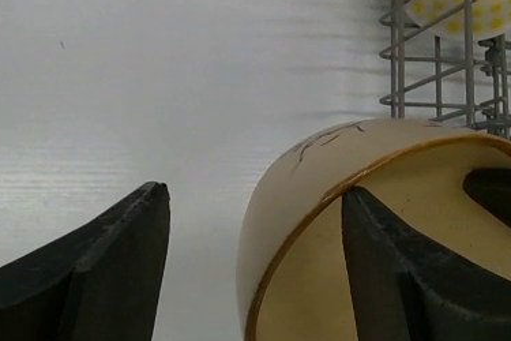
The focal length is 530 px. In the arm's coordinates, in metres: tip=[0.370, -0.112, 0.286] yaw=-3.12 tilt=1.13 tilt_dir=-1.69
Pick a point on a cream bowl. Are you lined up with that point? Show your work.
Cream bowl: pixel (293, 228)
Going straight down, the gripper lands at: (240, 199)
Error right in the image ≈ 0.008 m
Error up in the image ≈ -0.010 m
Image right, in the arm's axes = (cos(yaw), sin(yaw)) = (cos(-3.12), sin(-3.12)) = (-1.000, -0.022)
Image up, in the arm's axes = (-sin(yaw), cos(yaw)) = (0.022, -1.000)
Move = error right · image right + error up · image up = 0.008 · (-1.000, -0.022) + (-0.010) · (0.022, -1.000) = (-0.008, 0.010) m
New position = tip + move = (0.370, -0.112) + (-0.008, 0.010) = (0.362, -0.102) m
Length of the move = √((-0.008)² + 0.010²) = 0.013 m
Lined up (within 0.02 m)? 0.013 < 0.02, so yes
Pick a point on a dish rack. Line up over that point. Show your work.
Dish rack: pixel (493, 86)
Going straight down, the gripper lands at: (240, 199)
Error right in the image ≈ 0.288 m
Error up in the image ≈ 0.134 m
Image right, in the arm's axes = (cos(yaw), sin(yaw)) = (cos(-3.12), sin(-3.12)) = (-1.000, -0.022)
Image up, in the arm's axes = (-sin(yaw), cos(yaw)) = (0.022, -1.000)
Move = error right · image right + error up · image up = 0.288 · (-1.000, -0.022) + 0.134 · (0.022, -1.000) = (-0.285, -0.140) m
New position = tip + move = (0.370, -0.112) + (-0.285, -0.140) = (0.085, -0.252) m
Length of the move = √((-0.285)² + (-0.140)²) = 0.318 m
Already lined up (within 0.02 m)? 0.318 ≥ 0.02, so no
